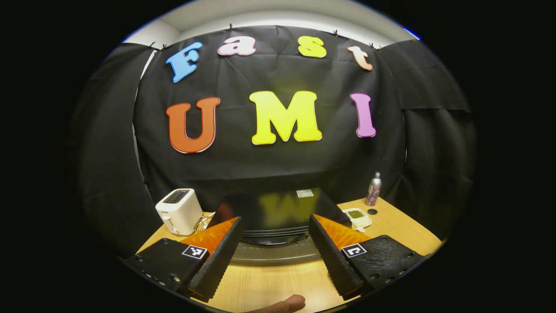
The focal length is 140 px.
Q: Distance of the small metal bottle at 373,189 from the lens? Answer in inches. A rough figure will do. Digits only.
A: 21
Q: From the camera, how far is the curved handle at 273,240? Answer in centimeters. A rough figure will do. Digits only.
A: 22
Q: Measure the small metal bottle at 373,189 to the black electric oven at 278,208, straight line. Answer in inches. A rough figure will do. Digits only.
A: 20
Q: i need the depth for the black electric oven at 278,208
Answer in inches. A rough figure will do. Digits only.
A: 13
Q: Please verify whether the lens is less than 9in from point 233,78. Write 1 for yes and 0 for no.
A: 0
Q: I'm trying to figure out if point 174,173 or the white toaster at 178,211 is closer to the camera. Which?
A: white toaster at 178,211
